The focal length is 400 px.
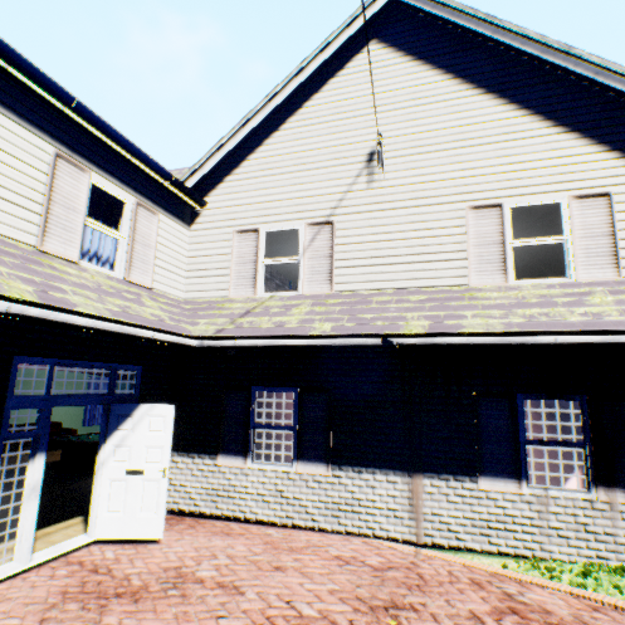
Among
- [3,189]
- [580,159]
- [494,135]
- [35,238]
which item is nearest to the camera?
[3,189]

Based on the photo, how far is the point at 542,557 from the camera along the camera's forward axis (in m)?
6.33

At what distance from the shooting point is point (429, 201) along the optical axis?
7970 mm

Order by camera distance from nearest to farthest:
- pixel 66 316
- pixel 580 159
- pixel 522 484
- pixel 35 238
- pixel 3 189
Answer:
pixel 66 316, pixel 3 189, pixel 35 238, pixel 522 484, pixel 580 159

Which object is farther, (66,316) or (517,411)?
(517,411)

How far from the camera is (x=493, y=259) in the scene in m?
7.37

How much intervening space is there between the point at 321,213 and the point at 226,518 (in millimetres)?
6662

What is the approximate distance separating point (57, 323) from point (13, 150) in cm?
288

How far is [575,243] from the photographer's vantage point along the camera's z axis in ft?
22.9

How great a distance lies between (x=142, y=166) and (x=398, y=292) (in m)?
5.61

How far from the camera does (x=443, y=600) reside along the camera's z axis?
196 inches

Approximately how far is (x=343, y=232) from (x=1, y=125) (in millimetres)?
5774

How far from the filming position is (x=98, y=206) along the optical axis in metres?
7.68

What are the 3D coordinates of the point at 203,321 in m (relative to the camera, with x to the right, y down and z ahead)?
(-2.20, 0.17, 8.15)

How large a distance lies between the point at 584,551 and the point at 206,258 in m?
8.90

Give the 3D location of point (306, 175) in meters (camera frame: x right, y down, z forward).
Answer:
(-0.13, -3.06, 8.96)

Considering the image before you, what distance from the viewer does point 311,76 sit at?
9.00 metres

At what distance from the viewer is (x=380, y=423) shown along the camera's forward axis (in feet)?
24.6

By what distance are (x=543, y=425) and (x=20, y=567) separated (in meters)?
10.9

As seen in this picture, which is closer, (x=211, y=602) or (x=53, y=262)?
(x=211, y=602)

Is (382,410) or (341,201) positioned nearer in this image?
(382,410)

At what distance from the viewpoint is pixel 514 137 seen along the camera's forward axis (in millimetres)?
7671

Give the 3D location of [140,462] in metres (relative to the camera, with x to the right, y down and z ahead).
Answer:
(-2.99, 2.60, 7.06)
